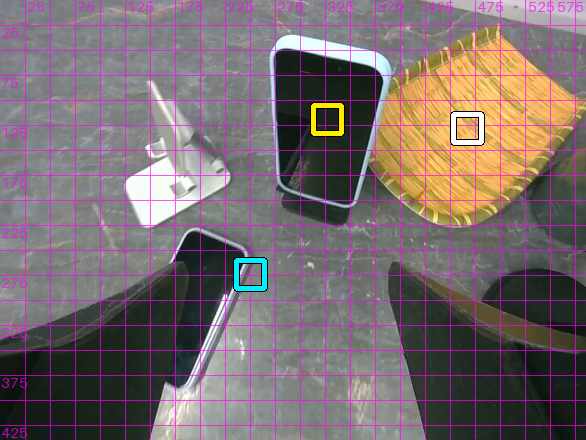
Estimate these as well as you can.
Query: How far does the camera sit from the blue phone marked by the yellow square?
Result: About 24.5 cm from the camera.
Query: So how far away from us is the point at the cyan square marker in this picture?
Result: The depth is 36.7 cm.
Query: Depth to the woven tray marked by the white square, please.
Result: About 37.6 cm.
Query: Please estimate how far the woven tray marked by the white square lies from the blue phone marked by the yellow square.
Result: Approximately 20.9 cm.
